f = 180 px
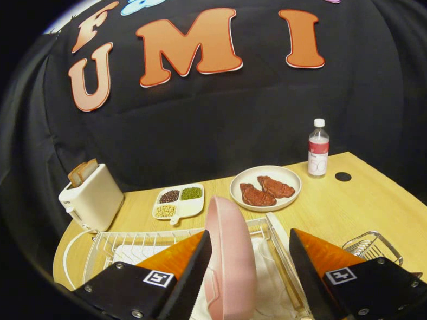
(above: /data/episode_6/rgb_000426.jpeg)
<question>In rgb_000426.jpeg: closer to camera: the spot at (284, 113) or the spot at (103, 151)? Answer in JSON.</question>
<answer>{"estimate": "spot at (284, 113)"}</answer>
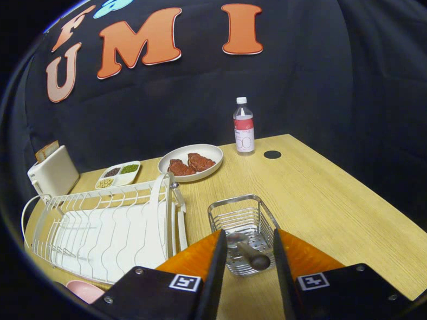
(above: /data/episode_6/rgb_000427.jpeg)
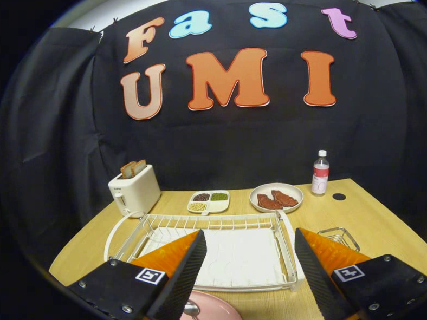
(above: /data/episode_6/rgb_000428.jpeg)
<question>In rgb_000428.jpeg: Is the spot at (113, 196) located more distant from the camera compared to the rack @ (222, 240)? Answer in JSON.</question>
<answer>{"estimate": true}</answer>
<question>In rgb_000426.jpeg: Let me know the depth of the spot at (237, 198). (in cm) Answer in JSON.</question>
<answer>{"estimate_cm": 45.1}</answer>
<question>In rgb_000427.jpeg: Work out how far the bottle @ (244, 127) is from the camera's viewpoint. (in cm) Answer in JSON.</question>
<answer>{"estimate_cm": 48.6}</answer>
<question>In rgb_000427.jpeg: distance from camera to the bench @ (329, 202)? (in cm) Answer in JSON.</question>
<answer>{"estimate_cm": 26.8}</answer>
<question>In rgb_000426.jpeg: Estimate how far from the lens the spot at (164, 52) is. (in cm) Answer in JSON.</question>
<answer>{"estimate_cm": 47.7}</answer>
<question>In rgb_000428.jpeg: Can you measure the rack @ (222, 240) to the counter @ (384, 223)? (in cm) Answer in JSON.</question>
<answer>{"estimate_cm": 48.2}</answer>
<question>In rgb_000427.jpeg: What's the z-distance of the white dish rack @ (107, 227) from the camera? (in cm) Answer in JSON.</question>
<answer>{"estimate_cm": 30.4}</answer>
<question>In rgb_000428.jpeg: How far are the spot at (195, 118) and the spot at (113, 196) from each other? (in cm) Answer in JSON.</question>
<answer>{"estimate_cm": 50.2}</answer>
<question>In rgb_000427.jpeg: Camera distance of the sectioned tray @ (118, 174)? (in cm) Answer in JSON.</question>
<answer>{"estimate_cm": 51.0}</answer>
